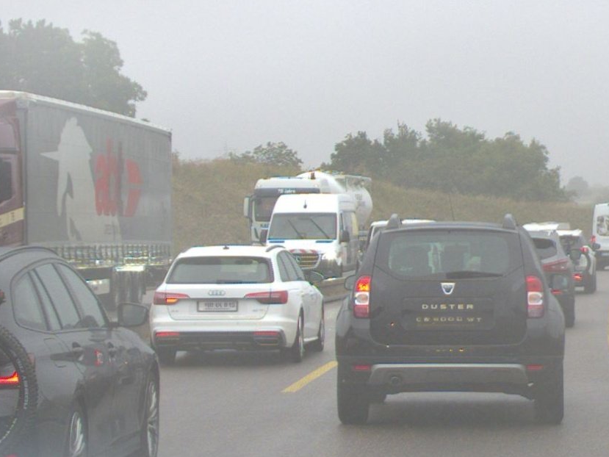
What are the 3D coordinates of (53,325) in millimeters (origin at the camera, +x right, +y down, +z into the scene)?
(-1125, 431, 11389)

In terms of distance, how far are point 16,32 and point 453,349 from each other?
820 centimetres

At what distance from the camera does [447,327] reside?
62.0 feet

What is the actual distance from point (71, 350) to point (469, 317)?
7.84m

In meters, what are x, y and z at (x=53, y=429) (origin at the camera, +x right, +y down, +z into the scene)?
(-1.13, 0.90, 11.44)

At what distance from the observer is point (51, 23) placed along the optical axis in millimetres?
11278

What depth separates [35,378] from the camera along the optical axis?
37.1 ft

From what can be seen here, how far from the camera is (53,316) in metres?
11.3

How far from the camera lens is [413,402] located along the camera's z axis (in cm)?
1903

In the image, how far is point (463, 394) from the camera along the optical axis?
19.0 metres

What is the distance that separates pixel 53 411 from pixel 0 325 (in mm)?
456

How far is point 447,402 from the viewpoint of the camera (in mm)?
19036

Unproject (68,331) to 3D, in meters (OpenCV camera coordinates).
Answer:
(-1.04, 0.45, 11.16)

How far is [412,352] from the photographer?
19095mm

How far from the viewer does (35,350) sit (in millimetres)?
11311
